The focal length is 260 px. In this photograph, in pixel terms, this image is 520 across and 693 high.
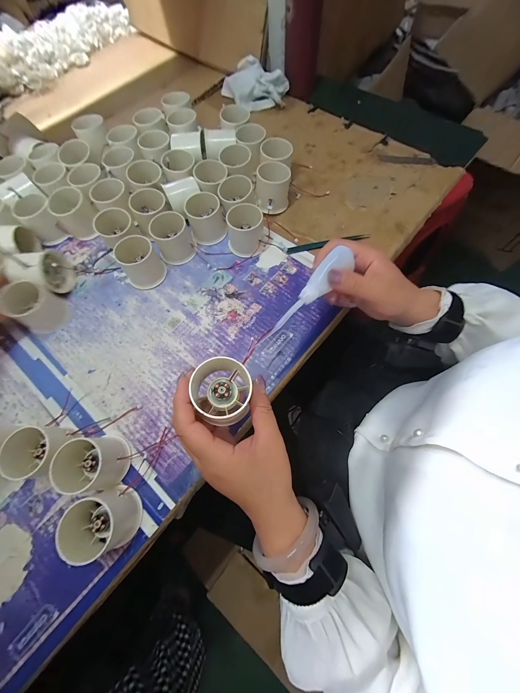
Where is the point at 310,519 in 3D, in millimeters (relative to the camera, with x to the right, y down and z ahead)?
(47, 162, 242)

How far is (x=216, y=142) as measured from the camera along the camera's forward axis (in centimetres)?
41.7

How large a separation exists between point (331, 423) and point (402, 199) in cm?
37.6

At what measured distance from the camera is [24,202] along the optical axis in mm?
370

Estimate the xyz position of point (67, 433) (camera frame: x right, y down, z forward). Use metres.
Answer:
(-0.217, 0.099, 0.292)

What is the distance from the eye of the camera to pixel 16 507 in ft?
0.93

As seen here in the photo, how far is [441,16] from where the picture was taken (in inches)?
57.94

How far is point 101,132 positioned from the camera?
0.43 metres

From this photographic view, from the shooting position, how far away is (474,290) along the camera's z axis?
0.31 metres

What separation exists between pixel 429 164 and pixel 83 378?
0.64 meters

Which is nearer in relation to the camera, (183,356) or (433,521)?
(433,521)

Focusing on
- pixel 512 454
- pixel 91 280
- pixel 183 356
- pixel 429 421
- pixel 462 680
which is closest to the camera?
pixel 462 680

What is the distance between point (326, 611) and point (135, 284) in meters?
0.42

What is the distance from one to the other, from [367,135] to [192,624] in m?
1.22

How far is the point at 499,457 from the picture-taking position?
0.587ft

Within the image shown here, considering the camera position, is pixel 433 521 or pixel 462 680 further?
pixel 433 521

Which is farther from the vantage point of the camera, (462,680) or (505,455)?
(505,455)

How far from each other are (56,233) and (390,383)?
1.811ft

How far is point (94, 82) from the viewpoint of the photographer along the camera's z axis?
57.9 cm

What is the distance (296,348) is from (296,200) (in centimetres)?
26.1

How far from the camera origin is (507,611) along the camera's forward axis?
0.455ft

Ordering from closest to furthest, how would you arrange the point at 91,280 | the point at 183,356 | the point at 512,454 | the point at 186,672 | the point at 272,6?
the point at 512,454 < the point at 183,356 < the point at 91,280 < the point at 272,6 < the point at 186,672

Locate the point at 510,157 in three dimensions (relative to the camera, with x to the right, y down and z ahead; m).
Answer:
(1.002, -0.755, 1.035)
